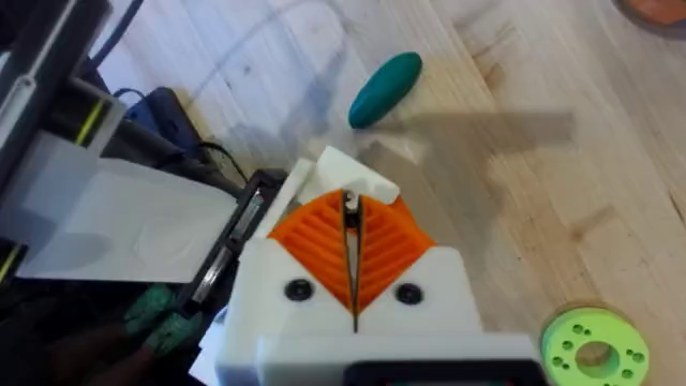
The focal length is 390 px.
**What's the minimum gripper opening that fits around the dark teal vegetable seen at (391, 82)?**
roughly 3.4 cm

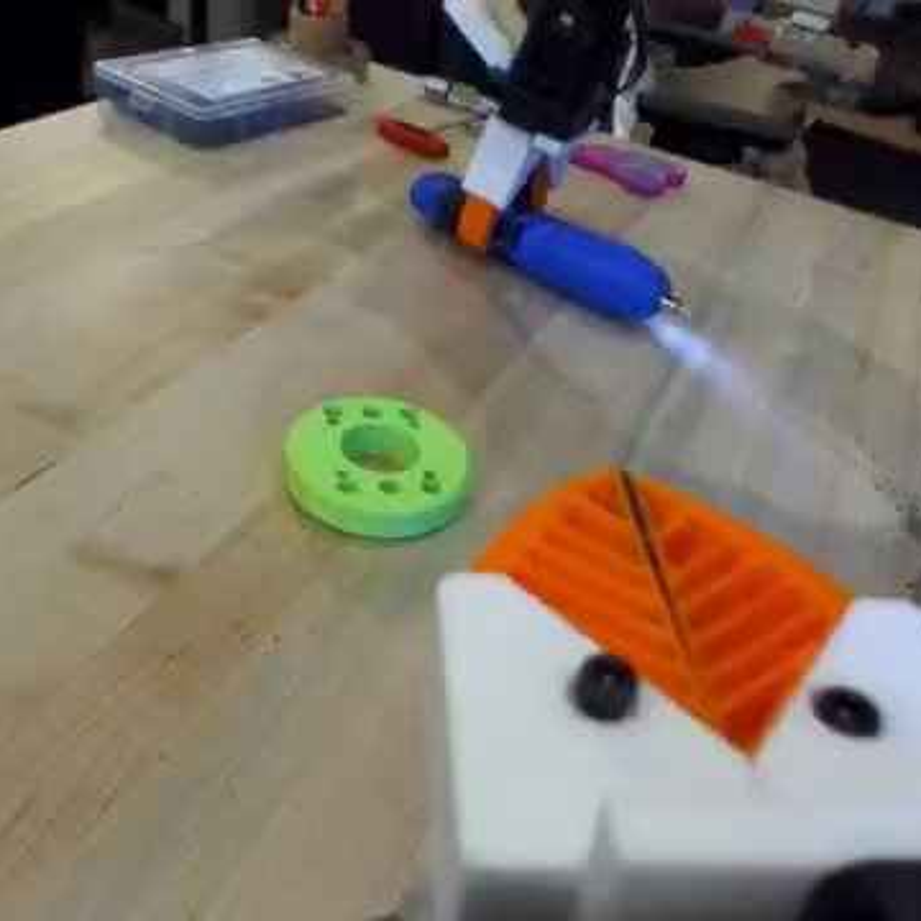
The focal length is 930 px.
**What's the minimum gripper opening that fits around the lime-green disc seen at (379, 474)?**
roughly 8.6 cm

